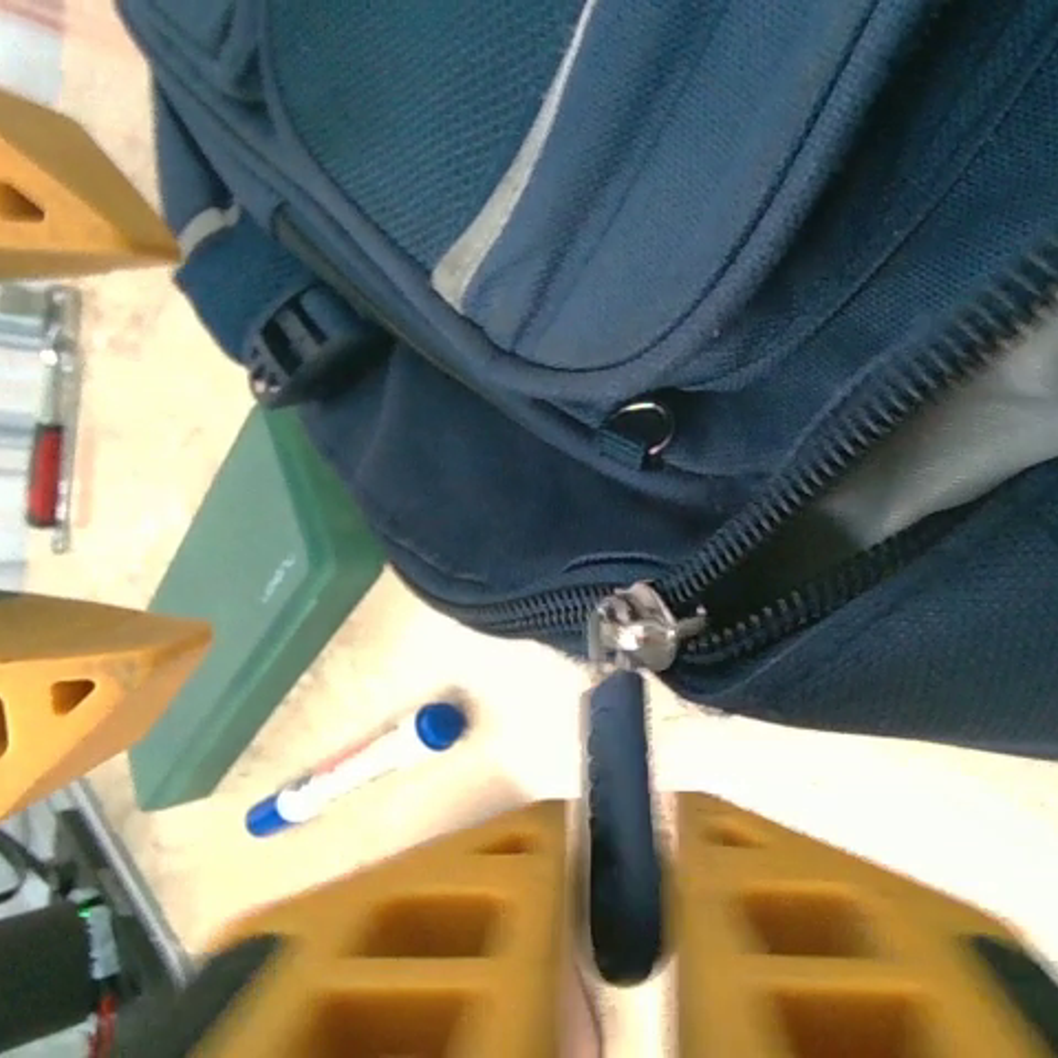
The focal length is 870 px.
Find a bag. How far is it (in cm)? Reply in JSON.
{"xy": [726, 199], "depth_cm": 10.2}
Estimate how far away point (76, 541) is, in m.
0.53
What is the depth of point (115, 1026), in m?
0.43
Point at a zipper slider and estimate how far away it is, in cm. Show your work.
Location: (633, 629)
Edge pixels: (588, 629), (705, 624)
Span in the image = √((705 − 588)² + (629 − 624)²) = 117 px
Physical span ≈ 1.4 cm
Distance = focal length × physical span / span in the image = 870 × 1.4 / 117 = 10.4 cm
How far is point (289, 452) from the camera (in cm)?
27.7
